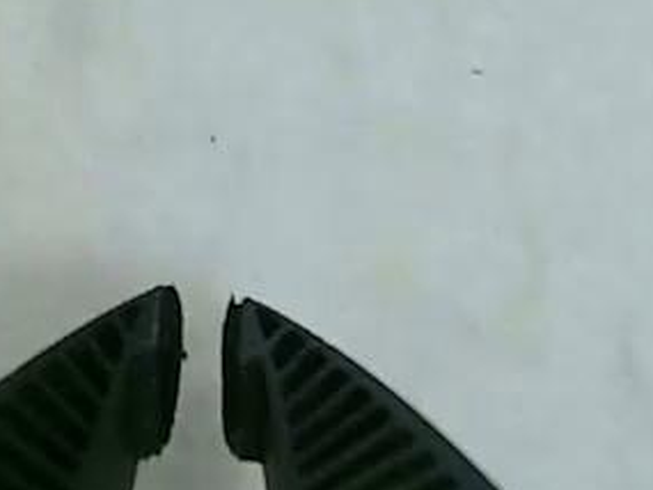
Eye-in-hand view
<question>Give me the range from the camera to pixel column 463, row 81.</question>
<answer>16.7 cm</answer>
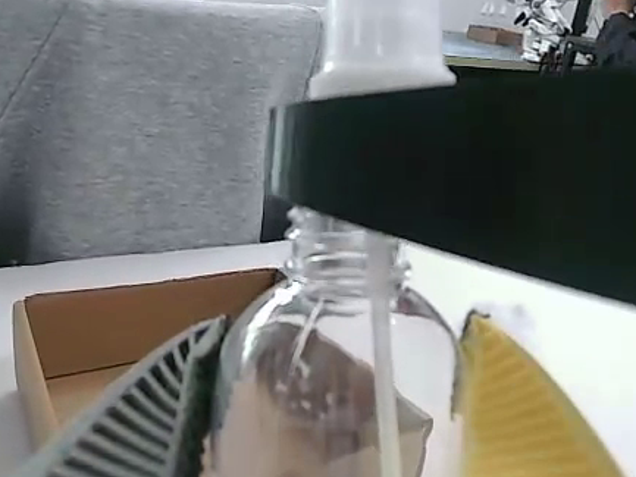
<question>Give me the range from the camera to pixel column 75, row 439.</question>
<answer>8.9 cm</answer>
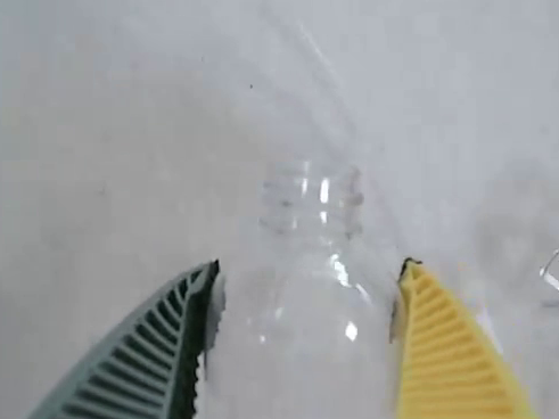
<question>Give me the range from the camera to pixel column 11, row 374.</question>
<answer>16.5 cm</answer>
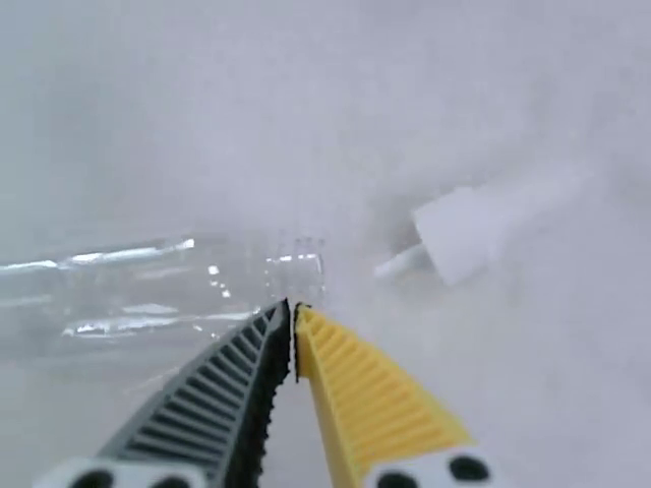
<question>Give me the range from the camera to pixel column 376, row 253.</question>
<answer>15.4 cm</answer>
